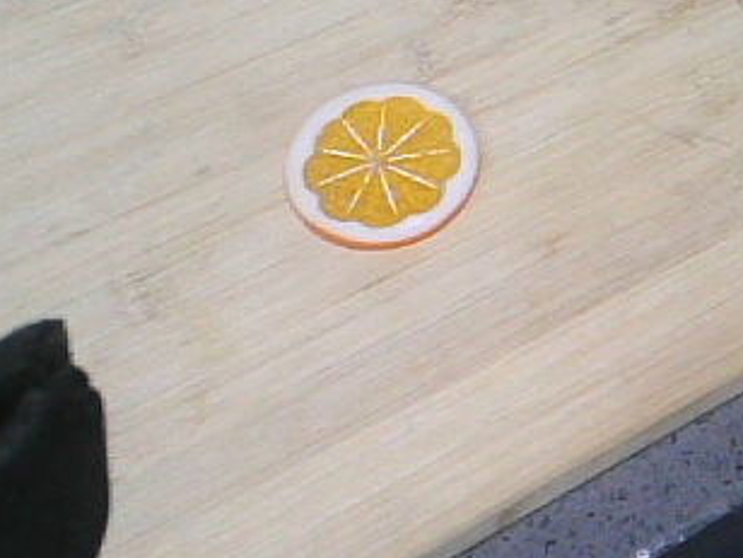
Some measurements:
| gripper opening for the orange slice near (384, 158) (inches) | 2.2 |
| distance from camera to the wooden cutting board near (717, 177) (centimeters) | 34.8 |
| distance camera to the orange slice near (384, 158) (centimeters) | 35.1 |
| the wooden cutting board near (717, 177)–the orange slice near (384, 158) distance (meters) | 0.099 |
